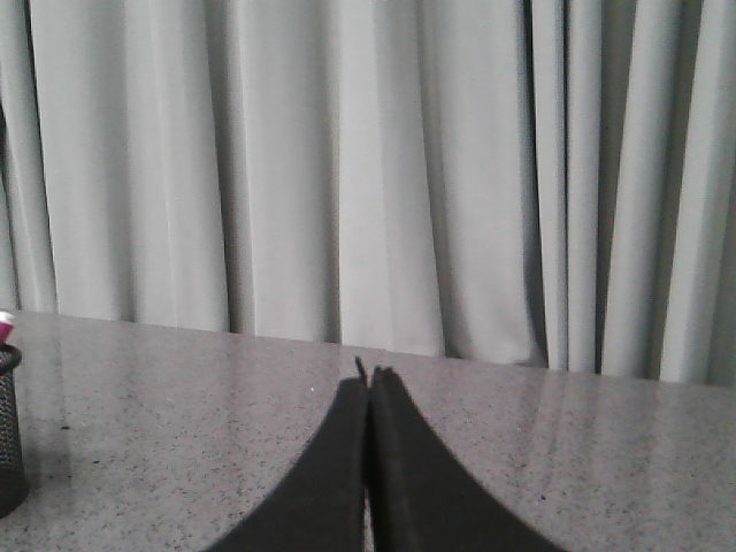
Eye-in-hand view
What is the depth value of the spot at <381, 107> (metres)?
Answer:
approximately 0.609 metres
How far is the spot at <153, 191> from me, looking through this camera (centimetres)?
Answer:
approximately 77.1 centimetres
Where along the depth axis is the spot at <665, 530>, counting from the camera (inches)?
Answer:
approximately 13.5 inches
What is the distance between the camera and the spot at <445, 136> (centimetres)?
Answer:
approximately 63.8 centimetres
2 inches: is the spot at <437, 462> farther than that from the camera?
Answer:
yes
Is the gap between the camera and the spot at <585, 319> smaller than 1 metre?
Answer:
yes
